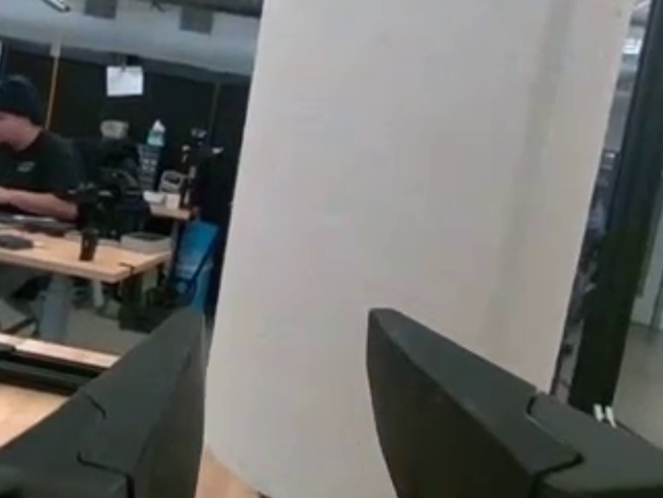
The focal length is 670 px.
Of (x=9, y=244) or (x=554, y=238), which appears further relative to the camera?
(x=9, y=244)

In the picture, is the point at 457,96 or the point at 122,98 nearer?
the point at 457,96

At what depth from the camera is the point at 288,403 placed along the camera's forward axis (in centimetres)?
28.0

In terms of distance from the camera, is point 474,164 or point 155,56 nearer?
point 474,164

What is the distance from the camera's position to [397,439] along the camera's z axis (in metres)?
0.10

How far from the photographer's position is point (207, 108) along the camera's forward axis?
4857 millimetres

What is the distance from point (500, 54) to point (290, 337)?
13.5cm

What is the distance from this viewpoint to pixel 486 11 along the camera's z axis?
24.8 cm

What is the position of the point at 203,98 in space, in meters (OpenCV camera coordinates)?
(-0.955, -1.119, 4.849)

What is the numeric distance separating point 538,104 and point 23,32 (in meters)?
5.24

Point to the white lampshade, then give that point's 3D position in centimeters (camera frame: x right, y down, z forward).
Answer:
[432,178], at (3.6, -2.6, 25.7)

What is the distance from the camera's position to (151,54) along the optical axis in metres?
4.84

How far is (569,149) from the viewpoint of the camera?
0.26 metres

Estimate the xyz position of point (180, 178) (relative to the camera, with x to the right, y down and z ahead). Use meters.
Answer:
(-1.047, -0.485, 4.513)

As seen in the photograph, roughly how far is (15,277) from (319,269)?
224.6 cm

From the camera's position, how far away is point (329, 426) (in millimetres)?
275

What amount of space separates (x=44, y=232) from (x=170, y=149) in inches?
99.81

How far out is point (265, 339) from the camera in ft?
0.93
